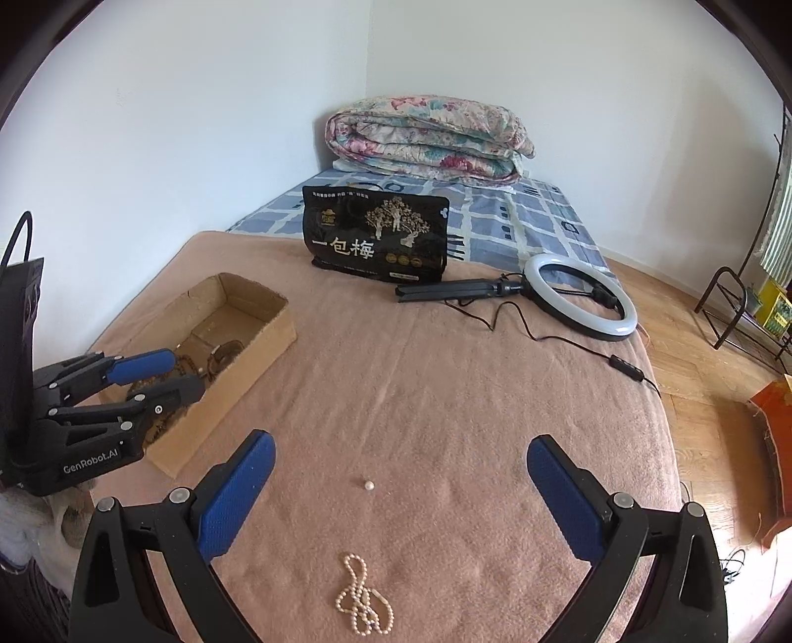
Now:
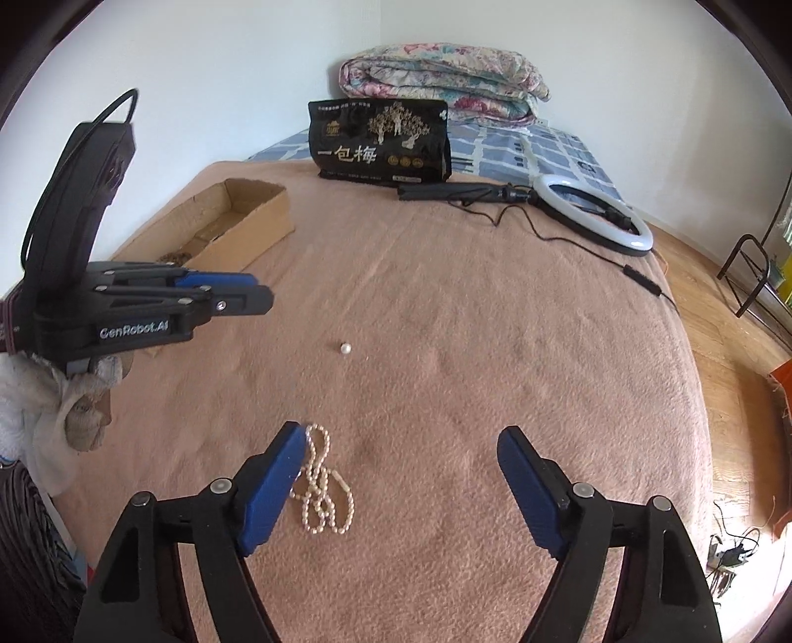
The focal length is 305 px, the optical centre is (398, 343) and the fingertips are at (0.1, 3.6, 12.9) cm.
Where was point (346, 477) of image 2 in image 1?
[384, 593]
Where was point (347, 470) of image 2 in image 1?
[384, 588]
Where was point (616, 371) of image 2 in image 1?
[599, 474]
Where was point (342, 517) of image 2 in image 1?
[384, 622]
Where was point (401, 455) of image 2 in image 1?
[426, 572]
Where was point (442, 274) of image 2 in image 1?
[447, 397]
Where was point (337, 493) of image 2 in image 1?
[378, 606]
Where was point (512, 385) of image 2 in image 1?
[512, 504]
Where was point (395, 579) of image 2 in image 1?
out of view
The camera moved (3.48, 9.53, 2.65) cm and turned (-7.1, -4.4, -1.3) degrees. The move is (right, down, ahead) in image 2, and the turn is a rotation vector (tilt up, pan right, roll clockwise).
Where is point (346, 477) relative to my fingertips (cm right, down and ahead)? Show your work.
Match in image 1: (384, 593)
Lens distortion: too large to triangulate
Estimated depth ≈ 19.5 cm
Right of the camera ≈ -3.6 cm
Down from the camera ≈ 9.3 cm
Offset = (right, down, depth) − fingertips = (-3.6, 9.3, 19.5) − (0.1, 3.6, 12.9) = (-3.7, 5.7, 6.6) cm
Between the fingers? no
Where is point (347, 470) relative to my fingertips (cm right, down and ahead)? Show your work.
Match in image 1: (384, 588)
Lens distortion: too large to triangulate
Estimated depth ≈ 19.8 cm
Right of the camera ≈ -3.5 cm
Down from the camera ≈ 8.9 cm
Offset = (right, down, depth) − fingertips = (-3.5, 8.9, 19.8) − (0.1, 3.6, 12.9) = (-3.6, 5.3, 6.9) cm
Between the fingers? no
